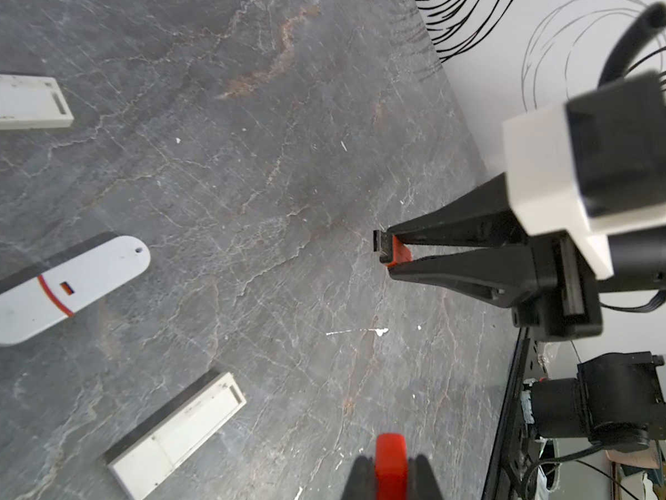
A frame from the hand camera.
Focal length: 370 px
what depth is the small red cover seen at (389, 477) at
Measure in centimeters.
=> 8.6 cm
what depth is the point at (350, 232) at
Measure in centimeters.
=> 29.8 cm
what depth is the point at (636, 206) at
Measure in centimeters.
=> 9.6 cm
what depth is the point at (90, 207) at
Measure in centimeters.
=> 18.2 cm
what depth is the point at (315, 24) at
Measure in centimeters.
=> 34.7 cm
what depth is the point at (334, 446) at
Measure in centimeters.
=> 23.2 cm
